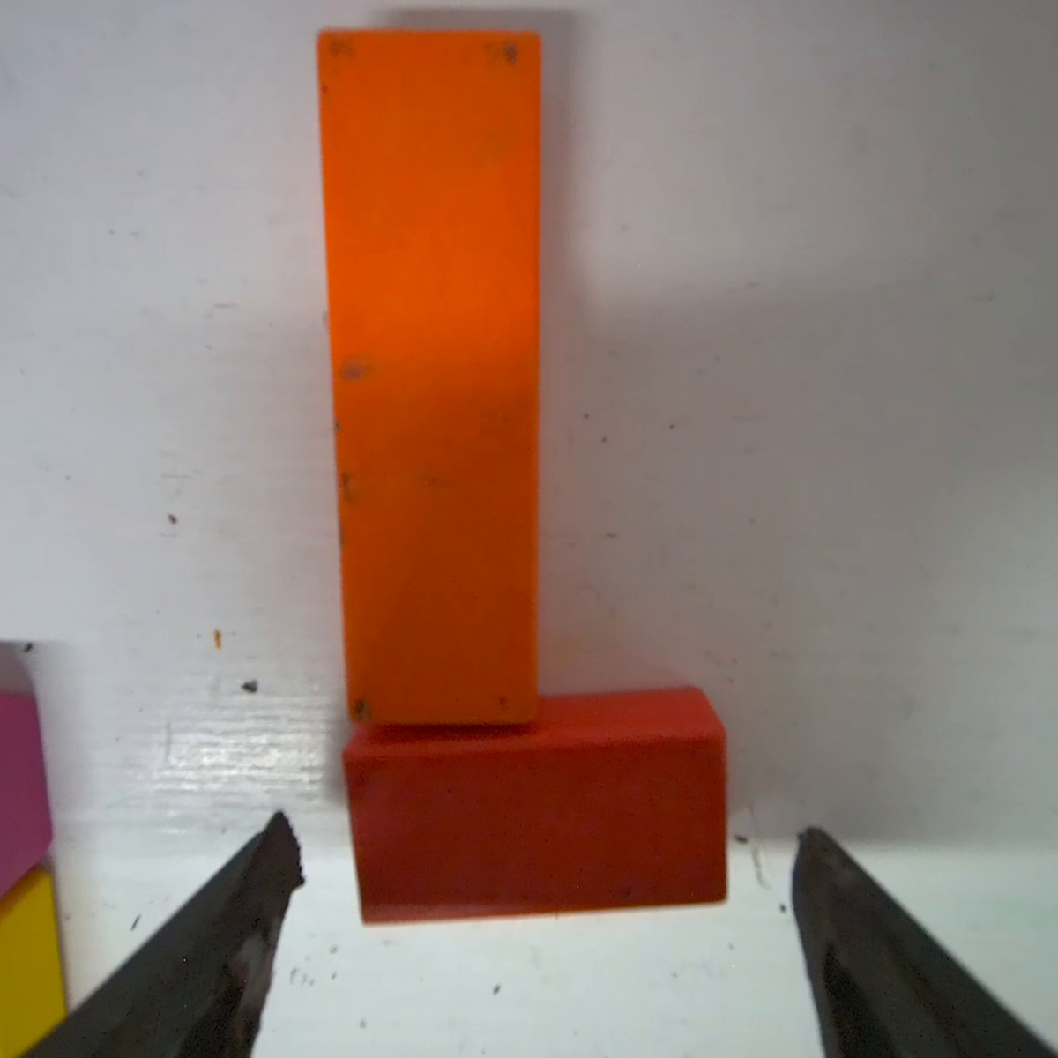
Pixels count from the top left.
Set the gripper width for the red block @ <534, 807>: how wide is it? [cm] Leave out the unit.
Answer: 2.9
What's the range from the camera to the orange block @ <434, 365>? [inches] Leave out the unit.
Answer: 3.3
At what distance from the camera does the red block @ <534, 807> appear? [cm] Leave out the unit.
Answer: 9.3
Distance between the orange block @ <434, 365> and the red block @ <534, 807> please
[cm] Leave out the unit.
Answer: 6.5
